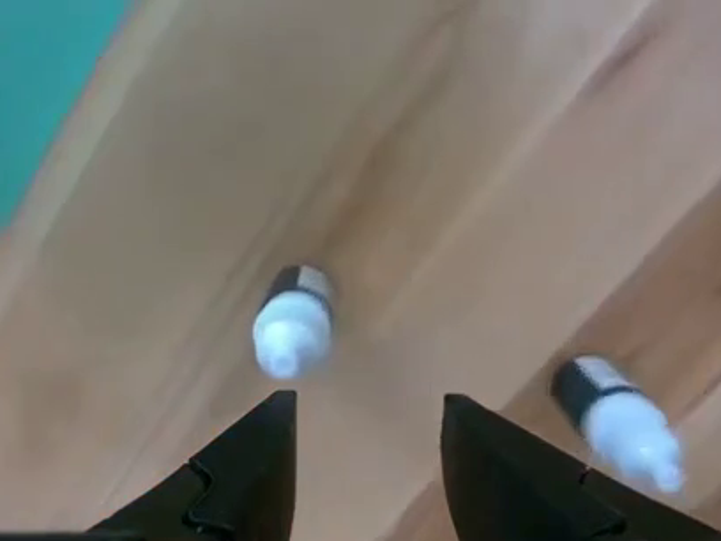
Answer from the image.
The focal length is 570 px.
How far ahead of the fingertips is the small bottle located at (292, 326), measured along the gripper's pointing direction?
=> About 0.02 m, forward only.
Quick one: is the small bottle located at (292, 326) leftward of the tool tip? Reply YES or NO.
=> YES
